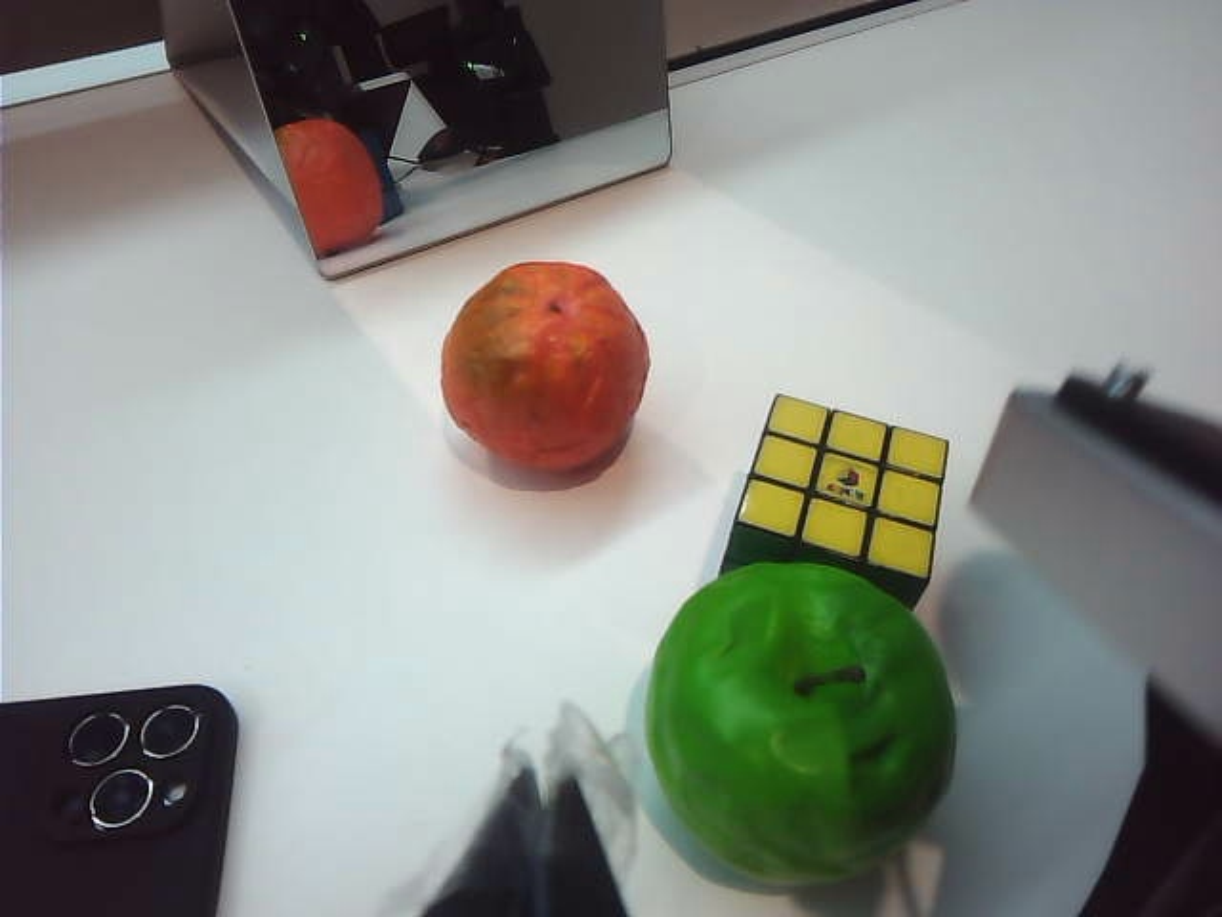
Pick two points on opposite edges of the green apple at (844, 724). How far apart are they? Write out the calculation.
Physical span ≈ 7.6 cm
Endpoints: (646, 724), (955, 724)
Apparent span = 955 − 646 = 309 px
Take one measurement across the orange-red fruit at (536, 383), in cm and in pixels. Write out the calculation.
Physical span ≈ 7.3 cm
Endpoints: (473, 443), (625, 301)
Apparent span = √((625 − 473)² + (443 − 301)²) = 208 px
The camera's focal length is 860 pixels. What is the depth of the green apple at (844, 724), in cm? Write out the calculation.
Depth = focal length × physical span ÷ apparent span = 860 × 7.6 ÷ 309 = 21.2 cm
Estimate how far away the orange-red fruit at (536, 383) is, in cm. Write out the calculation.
Depth = focal length × physical span ÷ apparent span = 860 × 7.3 ÷ 208 = 30.2 cm
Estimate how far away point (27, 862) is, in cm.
22.7
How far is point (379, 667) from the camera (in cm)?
27.7
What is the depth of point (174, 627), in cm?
28.2
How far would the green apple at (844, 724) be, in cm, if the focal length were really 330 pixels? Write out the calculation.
Depth = focal length × physical span ÷ apparent span = 330 × 7.6 ÷ 309 = 8.1 cm
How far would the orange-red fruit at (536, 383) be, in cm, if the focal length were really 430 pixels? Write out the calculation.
Depth = focal length × physical span ÷ apparent span = 430 × 7.3 ÷ 208 = 15.1 cm
